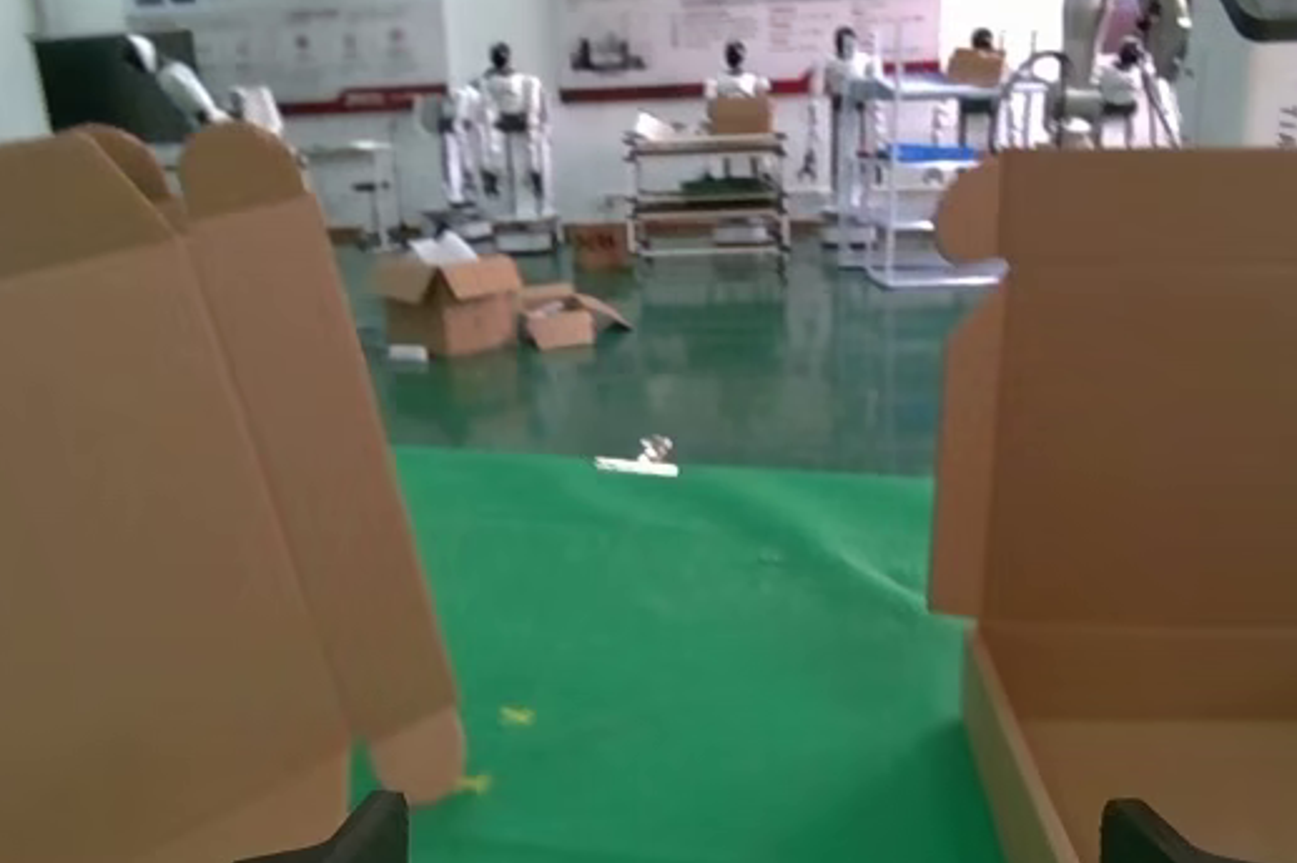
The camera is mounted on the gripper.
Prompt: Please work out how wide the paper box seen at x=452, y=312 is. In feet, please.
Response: The width of the paper box seen at x=452, y=312 is 0.8 ft.

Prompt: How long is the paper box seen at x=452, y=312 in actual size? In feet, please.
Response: The estimate for the length of the paper box seen at x=452, y=312 is 1.2 ft.

